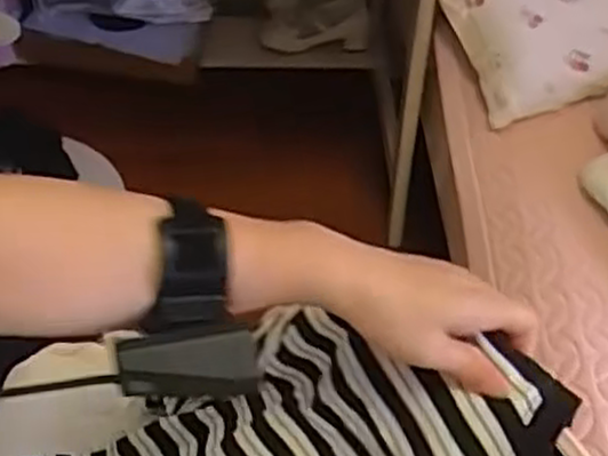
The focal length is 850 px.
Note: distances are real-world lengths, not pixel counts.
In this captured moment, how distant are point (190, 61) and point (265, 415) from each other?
46.40 inches

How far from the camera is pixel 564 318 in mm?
1010

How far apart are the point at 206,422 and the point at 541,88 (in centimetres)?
76.6

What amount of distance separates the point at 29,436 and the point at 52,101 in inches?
44.48

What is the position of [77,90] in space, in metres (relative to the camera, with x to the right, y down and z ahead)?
(-0.448, -0.271, 1.643)

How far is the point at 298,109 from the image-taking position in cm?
170.8

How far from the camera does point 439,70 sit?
1271 millimetres

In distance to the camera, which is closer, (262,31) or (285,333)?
(285,333)

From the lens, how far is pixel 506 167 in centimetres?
115.5

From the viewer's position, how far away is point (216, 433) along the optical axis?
59.5cm

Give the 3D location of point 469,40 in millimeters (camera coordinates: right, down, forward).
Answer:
(240, -273, 1224)

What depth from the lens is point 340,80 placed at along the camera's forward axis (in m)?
1.703

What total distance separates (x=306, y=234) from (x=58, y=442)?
28.2 centimetres

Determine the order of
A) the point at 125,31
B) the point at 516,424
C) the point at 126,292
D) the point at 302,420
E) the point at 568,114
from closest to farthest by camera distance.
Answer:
the point at 126,292 < the point at 516,424 < the point at 302,420 < the point at 568,114 < the point at 125,31

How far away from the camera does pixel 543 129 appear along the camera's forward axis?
1.171 metres

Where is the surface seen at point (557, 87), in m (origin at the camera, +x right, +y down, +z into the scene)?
(0.348, -0.195, 1.171)

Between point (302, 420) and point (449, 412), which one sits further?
point (302, 420)

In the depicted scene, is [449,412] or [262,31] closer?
[449,412]

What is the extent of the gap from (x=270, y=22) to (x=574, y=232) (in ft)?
2.592

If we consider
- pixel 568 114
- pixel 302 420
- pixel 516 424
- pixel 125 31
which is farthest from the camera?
pixel 125 31

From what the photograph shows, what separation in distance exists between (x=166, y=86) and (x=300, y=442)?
120.6cm

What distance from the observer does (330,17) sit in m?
1.668

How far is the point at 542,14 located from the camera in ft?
3.880
